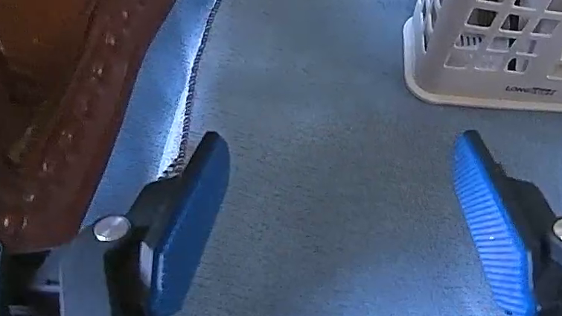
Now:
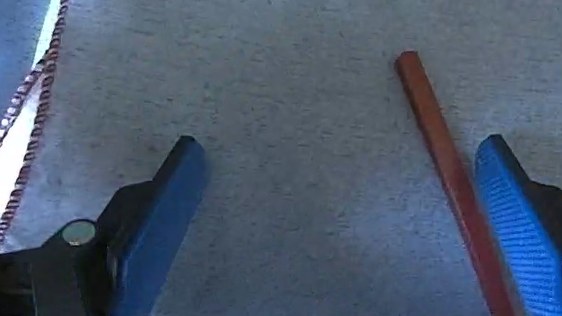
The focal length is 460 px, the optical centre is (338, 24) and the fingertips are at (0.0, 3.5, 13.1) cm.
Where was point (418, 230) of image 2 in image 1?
[403, 278]
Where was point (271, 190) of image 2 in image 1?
[310, 251]
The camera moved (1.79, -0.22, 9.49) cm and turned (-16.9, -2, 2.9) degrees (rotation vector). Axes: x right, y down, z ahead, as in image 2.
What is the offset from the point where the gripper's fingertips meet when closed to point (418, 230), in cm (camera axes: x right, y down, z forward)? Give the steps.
Same point in image 1: (403, 278)
Lens distortion: too large to triangulate
Depth by eye ≈ 11.6 cm
Right of the camera ≈ 2.2 cm
Down from the camera ≈ 5.7 cm
Offset = (right, down, depth) - fingertips = (2.2, 5.7, 11.6) - (0.0, 3.5, 13.1) = (2.2, 2.2, -1.5) cm
Between the fingers? maybe
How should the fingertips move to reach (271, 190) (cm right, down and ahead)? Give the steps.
Same point in image 1: (310, 251)
Lens distortion: too large to triangulate
Depth by eye ≈ 11.6 cm
Right of the camera ≈ -1.8 cm
Down from the camera ≈ 4.4 cm
Offset = (right, down, depth) - fingertips = (-1.8, 4.4, 11.6) - (0.0, 3.5, 13.1) = (-1.8, 0.9, -1.5) cm
Between the fingers? yes
